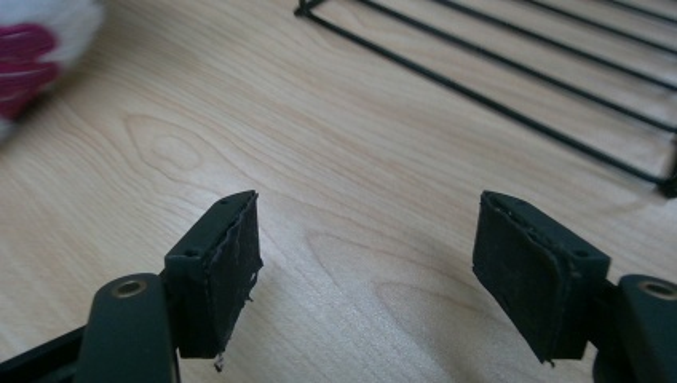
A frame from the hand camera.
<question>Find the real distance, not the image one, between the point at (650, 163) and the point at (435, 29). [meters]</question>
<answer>The distance from the point at (650, 163) to the point at (435, 29) is 0.116 m.</answer>
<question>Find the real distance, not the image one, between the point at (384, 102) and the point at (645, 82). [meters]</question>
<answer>The distance from the point at (384, 102) to the point at (645, 82) is 0.128 m.</answer>
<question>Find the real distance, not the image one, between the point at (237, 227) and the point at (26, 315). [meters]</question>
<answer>The distance from the point at (237, 227) to the point at (26, 315) is 0.085 m.</answer>
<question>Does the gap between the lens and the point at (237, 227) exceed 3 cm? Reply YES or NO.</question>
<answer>YES.</answer>
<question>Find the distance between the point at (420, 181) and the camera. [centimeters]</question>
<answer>From where the picture was taken, the point at (420, 181) is about 13.6 cm away.</answer>
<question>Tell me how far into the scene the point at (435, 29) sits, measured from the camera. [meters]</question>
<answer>Seen from the camera, the point at (435, 29) lies at a depth of 0.185 m.</answer>
